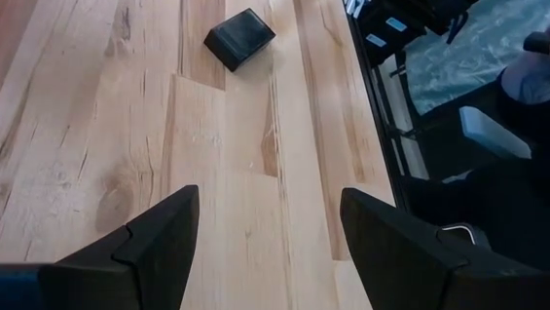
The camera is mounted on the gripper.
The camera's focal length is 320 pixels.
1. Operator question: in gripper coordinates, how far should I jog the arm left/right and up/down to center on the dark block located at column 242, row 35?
Left 1.0 centimetres, up 5.6 centimetres.
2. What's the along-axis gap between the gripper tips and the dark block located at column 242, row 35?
Approx. 17.9 centimetres.
